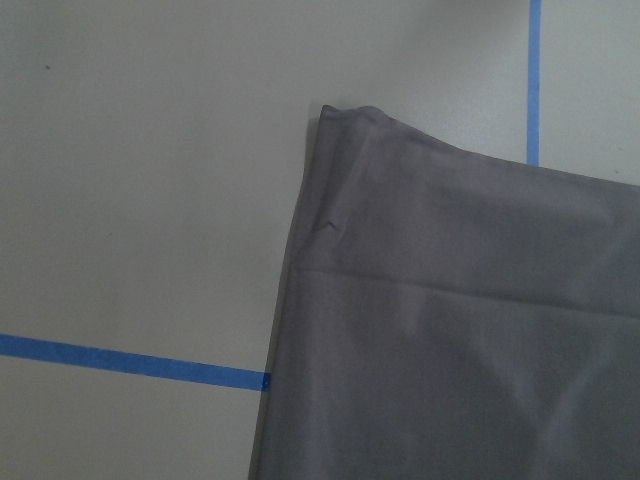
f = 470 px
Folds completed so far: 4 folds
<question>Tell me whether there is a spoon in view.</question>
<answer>No, there is no spoon in view.</answer>
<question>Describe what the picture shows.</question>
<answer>A dark grey cloth with a crease across it lies on a pale surface marked with strips of blue tape.</answer>
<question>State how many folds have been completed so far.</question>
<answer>So far, 4 folds have been completed.</answer>
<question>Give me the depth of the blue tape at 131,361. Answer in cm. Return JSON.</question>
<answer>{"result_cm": 24.4}</answer>
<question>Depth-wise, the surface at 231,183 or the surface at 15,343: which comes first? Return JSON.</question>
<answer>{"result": "surface at 15,343"}</answer>
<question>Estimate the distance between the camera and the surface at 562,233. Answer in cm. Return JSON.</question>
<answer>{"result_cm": 32.7}</answer>
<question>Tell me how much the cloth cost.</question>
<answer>I can't tell its price from a photo.</answer>
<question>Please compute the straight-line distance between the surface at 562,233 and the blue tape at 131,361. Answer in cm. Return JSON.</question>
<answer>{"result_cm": 29.0}</answer>
